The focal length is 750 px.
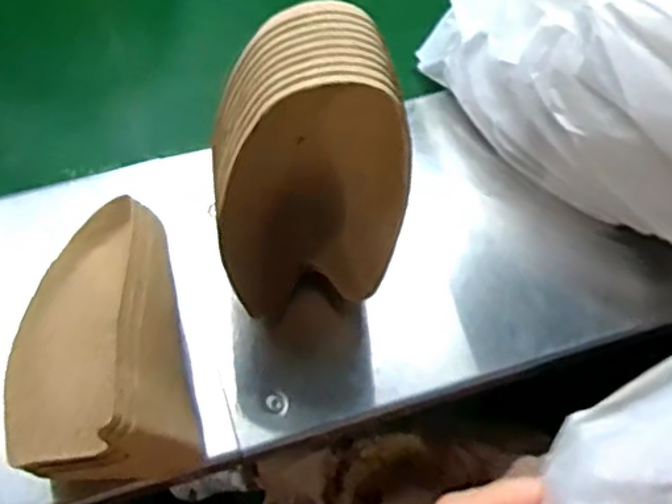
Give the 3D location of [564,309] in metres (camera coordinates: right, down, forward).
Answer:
(0.161, 0.039, 0.560)

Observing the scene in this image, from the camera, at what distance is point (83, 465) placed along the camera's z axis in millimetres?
428

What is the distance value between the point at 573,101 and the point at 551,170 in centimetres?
5.9

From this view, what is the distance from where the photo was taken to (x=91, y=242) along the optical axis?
52.5 cm

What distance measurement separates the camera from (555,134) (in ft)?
1.796

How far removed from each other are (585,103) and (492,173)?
118 mm

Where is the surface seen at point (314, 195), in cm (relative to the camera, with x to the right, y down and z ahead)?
(-1.5, -3.9, 50.6)

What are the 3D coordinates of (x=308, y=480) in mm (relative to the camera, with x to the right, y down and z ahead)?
(-27, 206, 711)

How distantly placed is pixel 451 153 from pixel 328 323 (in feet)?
0.646

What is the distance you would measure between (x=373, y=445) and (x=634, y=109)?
1.136 ft

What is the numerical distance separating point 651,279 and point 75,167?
460 mm

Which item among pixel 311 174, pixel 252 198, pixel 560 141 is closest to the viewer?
pixel 252 198

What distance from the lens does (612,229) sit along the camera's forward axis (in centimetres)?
59.8

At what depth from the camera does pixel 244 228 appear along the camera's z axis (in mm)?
450

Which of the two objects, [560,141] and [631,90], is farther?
[560,141]

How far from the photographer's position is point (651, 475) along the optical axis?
30.4 centimetres

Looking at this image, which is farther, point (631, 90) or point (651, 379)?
point (631, 90)

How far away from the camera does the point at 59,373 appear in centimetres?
47.7

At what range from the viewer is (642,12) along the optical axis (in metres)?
0.483

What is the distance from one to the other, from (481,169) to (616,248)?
118 millimetres

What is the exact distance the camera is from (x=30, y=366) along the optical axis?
0.470m

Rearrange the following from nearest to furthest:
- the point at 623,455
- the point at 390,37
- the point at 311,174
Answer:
1. the point at 623,455
2. the point at 311,174
3. the point at 390,37

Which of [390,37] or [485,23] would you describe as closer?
[485,23]
